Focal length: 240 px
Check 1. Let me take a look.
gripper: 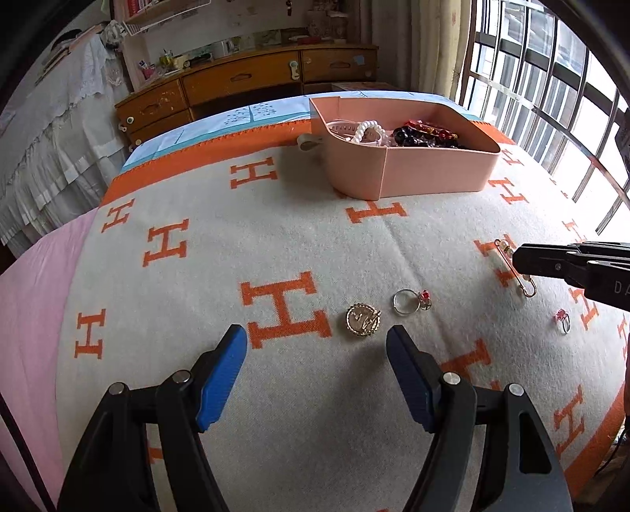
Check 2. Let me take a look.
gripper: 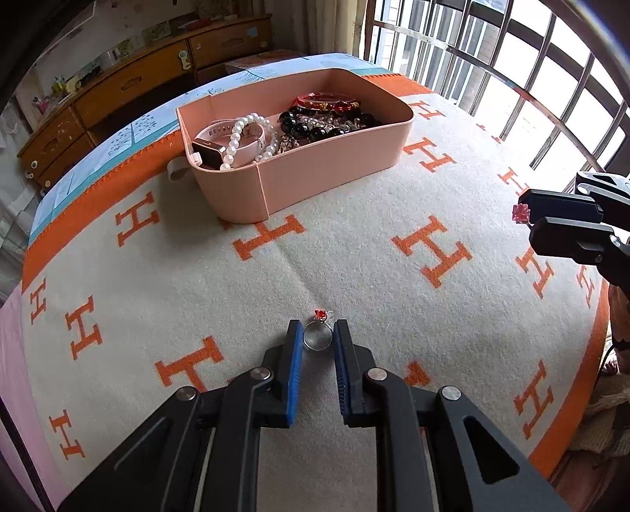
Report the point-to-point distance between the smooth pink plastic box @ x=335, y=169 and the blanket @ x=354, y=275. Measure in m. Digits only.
0.07
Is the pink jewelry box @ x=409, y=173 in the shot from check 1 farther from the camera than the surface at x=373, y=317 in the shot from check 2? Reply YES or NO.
YES
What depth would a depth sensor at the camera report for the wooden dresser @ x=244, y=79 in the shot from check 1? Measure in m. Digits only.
0.74
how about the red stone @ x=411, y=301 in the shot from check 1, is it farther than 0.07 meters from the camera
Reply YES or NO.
YES
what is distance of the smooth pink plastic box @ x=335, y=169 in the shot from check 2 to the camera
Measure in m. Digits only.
0.16
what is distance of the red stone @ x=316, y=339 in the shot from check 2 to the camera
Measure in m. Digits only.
0.13
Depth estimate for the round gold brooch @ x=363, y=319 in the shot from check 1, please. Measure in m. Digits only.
0.13
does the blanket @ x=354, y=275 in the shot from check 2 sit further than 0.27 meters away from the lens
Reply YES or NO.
NO
